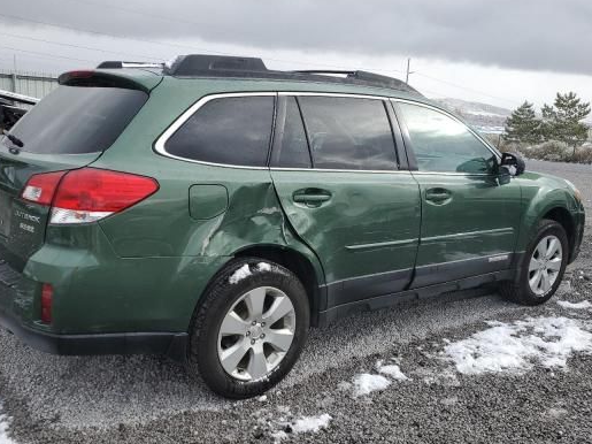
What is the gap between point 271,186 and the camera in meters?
2.94

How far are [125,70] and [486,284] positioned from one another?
3026 mm

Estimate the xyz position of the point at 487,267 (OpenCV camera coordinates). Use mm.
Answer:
(1400, 331, 4225)

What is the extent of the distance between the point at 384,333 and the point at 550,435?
1350 mm

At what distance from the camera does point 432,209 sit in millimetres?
3696

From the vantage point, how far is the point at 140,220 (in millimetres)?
2529

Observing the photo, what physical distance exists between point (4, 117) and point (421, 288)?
1405 centimetres

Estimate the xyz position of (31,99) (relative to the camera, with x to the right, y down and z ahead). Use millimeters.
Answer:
(-6748, -3126, 14481)

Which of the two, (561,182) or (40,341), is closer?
(40,341)

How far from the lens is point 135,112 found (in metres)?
2.71

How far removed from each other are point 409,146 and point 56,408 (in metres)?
2.55

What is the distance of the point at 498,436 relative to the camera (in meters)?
2.82

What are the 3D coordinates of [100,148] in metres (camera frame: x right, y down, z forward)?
(-0.90, -0.33, 2.61)

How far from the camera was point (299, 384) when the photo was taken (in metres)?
3.22

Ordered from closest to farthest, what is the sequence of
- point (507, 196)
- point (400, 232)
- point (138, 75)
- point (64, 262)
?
point (64, 262) → point (138, 75) → point (400, 232) → point (507, 196)

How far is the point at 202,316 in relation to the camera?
9.06ft

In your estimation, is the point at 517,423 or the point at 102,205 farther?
the point at 517,423

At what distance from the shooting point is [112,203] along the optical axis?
2480 millimetres

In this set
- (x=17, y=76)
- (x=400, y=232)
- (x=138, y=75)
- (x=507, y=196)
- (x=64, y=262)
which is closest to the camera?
(x=64, y=262)

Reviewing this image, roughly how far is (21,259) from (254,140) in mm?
1277

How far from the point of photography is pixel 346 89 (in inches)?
139

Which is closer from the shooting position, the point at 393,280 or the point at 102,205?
the point at 102,205

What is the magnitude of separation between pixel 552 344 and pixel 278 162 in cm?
235
